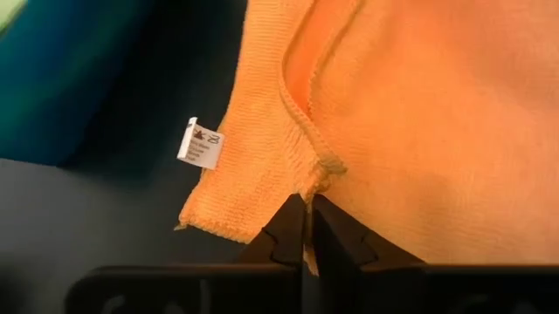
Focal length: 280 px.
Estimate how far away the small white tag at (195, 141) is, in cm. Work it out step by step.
Real size ≈ 2.1 cm
Opposite edges: (183, 137), (220, 149)
Apparent size = √((220 - 183)² + (149 - 137)²) = 39 px
Depth = focal length · real size / apparent size = 280 · 2.1 / 39 = 15.1 cm
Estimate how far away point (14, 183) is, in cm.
22.7
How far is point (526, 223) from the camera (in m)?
0.104
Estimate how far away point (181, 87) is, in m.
0.199
